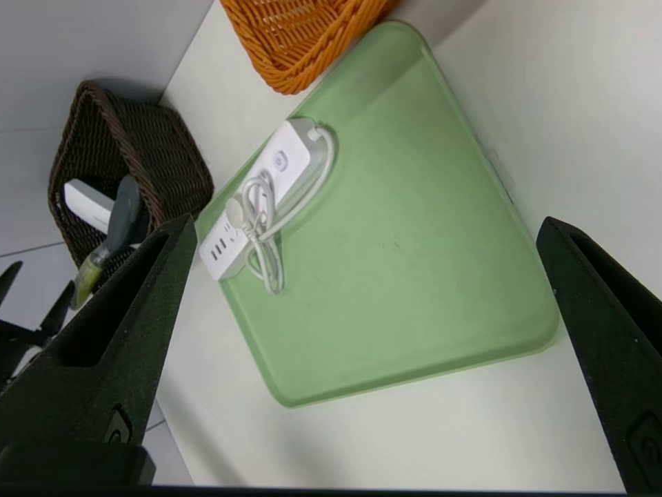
What's the depth of the spot at pixel column 556, row 168 in this frame? (Unit: m) Reply in plain English. -> The depth of the spot at pixel column 556, row 168 is 0.287 meters.
Report the depth value at the tray at column 420, row 275. (Unit: m) Reply in plain English. -> In camera coordinates, the tray at column 420, row 275 has a depth of 0.377 meters.
Is the spot at pixel column 358, row 288 nearer to the camera than the spot at pixel column 333, row 429, or the other way round? Reply in plain English. -> Checking the spot at pixel column 333, row 429 against the spot at pixel column 358, row 288, the one with less depth is the spot at pixel column 358, row 288.
How far does the spot at pixel column 333, row 429 sit from the tray at column 420, row 275? (Unit: m) Reply in plain English. -> Measured point to point, the tray at column 420, row 275 and the spot at pixel column 333, row 429 are 0.237 meters apart.
Which is at less depth: the spot at pixel column 61, row 121 or the spot at pixel column 656, row 392? Reply in plain English. -> Of the spot at pixel column 61, row 121 and the spot at pixel column 656, row 392, the camera is closer to the spot at pixel column 656, row 392.
Give me the range from the camera to the spot at pixel column 321, row 293. (Unit: m) Reply in plain English. -> Along the camera's viewing axis, the spot at pixel column 321, row 293 is 0.464 meters out.
depth of the spot at pixel column 409, row 320
(Unit: m) Reply in plain English. -> The spot at pixel column 409, row 320 lies at roughly 0.395 meters from the camera.
